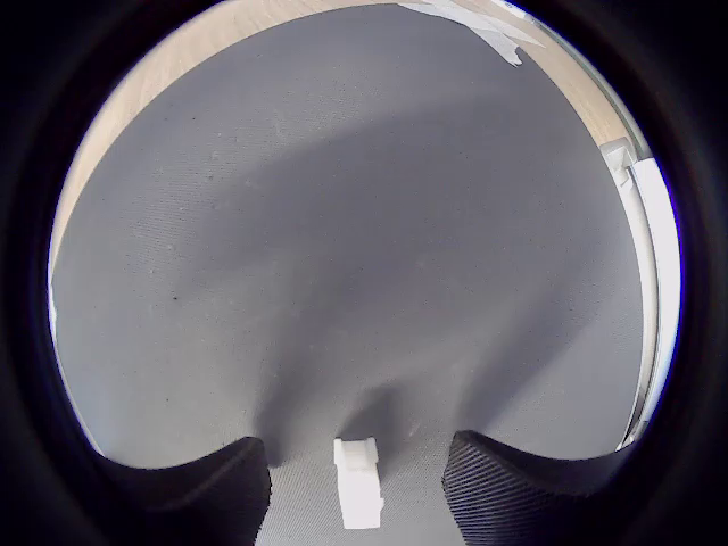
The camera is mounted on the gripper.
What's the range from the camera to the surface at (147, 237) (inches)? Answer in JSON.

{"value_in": 3.0}

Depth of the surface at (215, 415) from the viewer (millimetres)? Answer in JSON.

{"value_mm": 79}

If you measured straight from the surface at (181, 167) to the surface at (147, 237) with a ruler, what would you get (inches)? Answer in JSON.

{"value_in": 1.0}

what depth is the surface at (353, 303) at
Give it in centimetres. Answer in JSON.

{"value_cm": 8.3}

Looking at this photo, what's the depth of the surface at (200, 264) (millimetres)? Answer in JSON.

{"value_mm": 79}

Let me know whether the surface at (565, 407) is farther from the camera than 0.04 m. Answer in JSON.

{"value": true}

